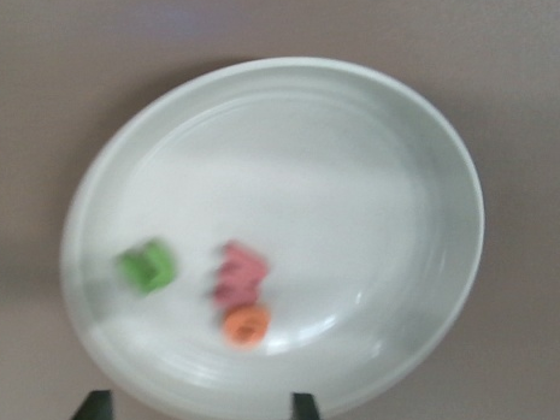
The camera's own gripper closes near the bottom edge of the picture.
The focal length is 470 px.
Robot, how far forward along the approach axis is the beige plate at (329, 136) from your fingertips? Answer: 2.6 inches.
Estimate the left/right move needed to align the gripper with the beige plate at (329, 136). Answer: Right: 2.2 inches.
